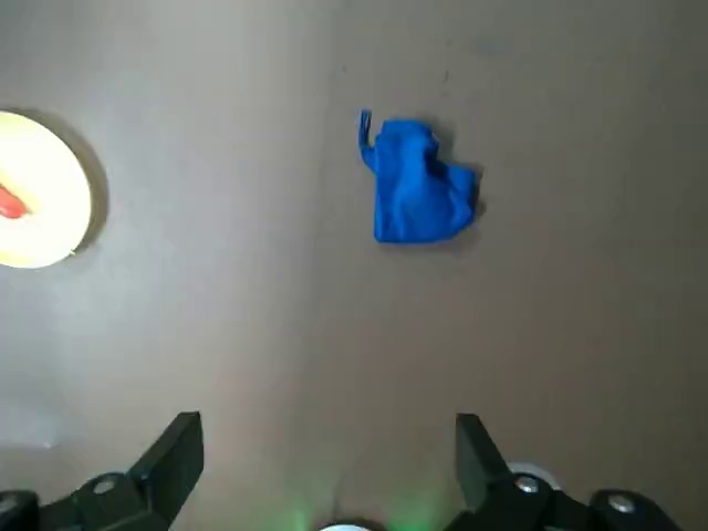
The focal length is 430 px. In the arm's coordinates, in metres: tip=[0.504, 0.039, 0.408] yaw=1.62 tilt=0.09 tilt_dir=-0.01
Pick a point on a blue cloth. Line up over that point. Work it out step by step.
Blue cloth: at (426, 194)
Where the gripper would land: (351, 245)
Error right in the picture ≈ 0.088 m
Error up in the picture ≈ 0.066 m
Picture right, in the arm's axes = (cos(yaw), sin(yaw)) = (cos(1.62), sin(1.62)) = (-0.049, 0.999)
Picture up, in the arm's axes = (-sin(yaw), cos(yaw)) = (-0.999, -0.049)
Move = error right × picture right + error up × picture up = 0.088 × (-0.049, 0.999) + 0.066 × (-0.999, -0.049) = (-0.070, 0.085) m
Target = tip + move = (0.504, 0.039) + (-0.070, 0.085) = (0.434, 0.124) m
Length of the move = √((-0.070)² + 0.085²) = 0.110 m
Lined up to begin with (within 0.02 m)? 0.110 ≥ 0.02, so no
